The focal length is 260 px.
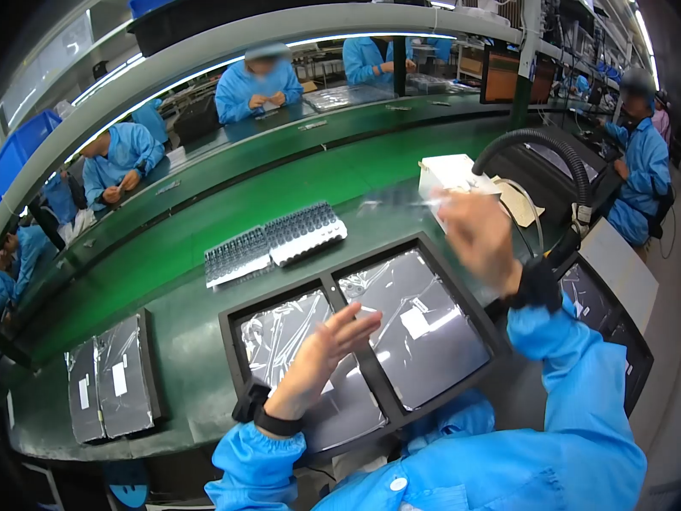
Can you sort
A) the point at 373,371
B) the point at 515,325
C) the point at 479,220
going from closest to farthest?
the point at 479,220, the point at 515,325, the point at 373,371

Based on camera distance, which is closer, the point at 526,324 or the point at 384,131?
the point at 526,324

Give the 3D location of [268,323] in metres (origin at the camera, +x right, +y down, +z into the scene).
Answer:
(-0.126, 0.119, 0.437)

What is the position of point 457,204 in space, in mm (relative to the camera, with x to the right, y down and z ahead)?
(117, -52, 243)

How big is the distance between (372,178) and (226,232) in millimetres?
425

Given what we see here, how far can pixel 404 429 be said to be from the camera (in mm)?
468

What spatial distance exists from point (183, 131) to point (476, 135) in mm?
1500

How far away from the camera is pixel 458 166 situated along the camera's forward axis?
1.710ft

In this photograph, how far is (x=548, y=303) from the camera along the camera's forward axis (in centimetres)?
23.2

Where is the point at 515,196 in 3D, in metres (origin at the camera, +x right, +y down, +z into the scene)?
(0.504, -0.174, 0.620)

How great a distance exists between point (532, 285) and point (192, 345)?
0.58 metres

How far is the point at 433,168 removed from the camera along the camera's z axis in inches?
20.80

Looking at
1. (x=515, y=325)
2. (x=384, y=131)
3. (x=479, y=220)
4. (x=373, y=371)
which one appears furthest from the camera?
(x=384, y=131)

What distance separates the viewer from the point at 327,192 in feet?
2.26

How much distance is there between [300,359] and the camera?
0.926 ft

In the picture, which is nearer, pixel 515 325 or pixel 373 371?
pixel 515 325

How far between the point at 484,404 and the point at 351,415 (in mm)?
329

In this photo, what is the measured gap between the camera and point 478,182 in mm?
486

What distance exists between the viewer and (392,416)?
0.32m

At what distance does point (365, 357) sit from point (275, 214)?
0.45m

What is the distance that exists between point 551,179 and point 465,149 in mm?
391

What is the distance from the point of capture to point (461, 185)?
48.1cm
